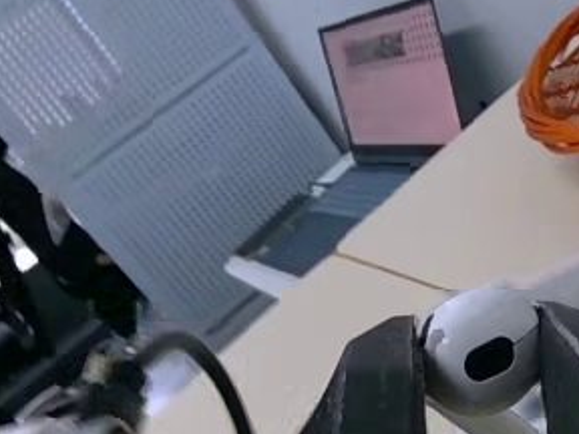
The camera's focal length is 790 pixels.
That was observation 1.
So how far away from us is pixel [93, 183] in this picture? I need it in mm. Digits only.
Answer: 1415
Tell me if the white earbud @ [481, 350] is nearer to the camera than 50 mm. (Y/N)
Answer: N
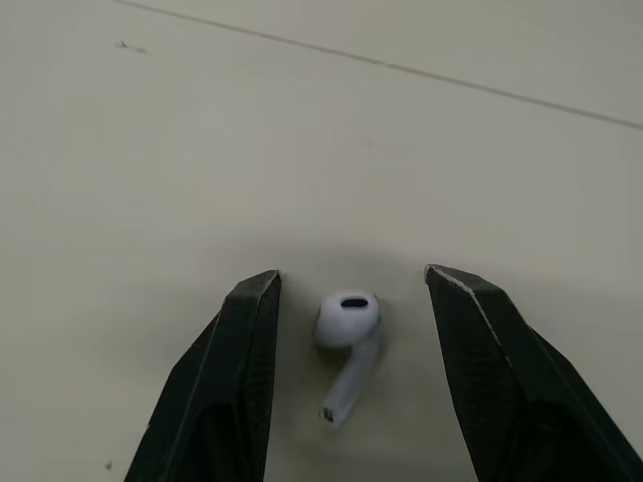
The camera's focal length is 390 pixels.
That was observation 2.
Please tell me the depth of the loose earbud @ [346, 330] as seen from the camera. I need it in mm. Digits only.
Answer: 90
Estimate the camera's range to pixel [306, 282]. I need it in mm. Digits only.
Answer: 98
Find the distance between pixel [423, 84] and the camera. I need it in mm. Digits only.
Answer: 144
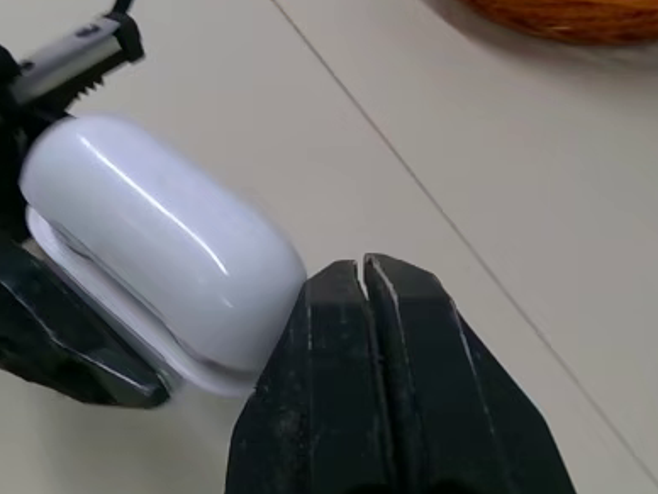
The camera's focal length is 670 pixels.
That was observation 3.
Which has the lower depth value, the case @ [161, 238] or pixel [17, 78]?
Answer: case @ [161, 238]
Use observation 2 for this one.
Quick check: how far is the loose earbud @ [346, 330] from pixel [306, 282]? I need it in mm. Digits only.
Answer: 16
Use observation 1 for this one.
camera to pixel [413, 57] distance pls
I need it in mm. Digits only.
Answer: 1014
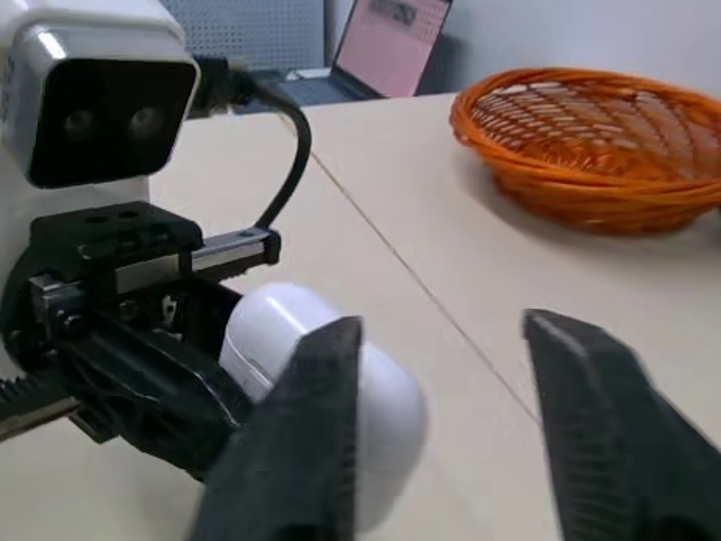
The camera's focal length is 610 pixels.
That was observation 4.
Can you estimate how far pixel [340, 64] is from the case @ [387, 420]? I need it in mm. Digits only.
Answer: 1188
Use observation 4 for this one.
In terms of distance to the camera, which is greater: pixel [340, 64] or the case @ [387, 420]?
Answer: pixel [340, 64]
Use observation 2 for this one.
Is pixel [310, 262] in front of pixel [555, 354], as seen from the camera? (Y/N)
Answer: N
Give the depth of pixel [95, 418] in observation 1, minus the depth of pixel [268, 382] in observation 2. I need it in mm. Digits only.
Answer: 74
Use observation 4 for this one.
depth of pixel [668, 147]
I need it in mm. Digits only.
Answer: 575
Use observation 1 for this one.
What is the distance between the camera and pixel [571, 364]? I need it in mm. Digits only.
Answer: 79
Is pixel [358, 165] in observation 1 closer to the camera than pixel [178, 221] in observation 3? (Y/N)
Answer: N
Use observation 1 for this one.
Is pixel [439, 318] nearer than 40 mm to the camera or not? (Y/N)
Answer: N
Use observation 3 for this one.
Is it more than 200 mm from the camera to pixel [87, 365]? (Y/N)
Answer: N
